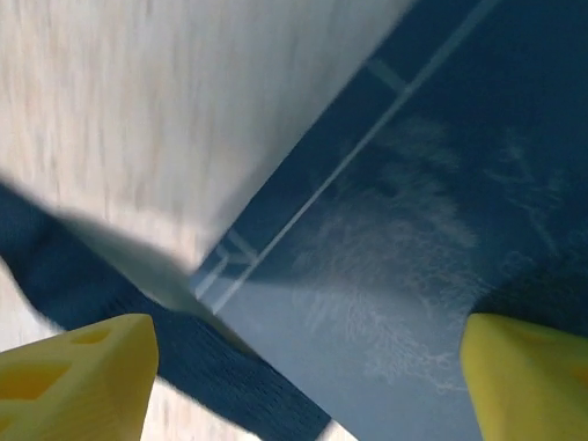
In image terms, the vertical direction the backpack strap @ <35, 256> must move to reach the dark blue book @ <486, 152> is up.
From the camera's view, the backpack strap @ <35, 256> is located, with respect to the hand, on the left.
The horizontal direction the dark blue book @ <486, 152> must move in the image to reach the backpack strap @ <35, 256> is left.
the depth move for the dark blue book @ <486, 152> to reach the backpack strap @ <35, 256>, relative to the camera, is farther
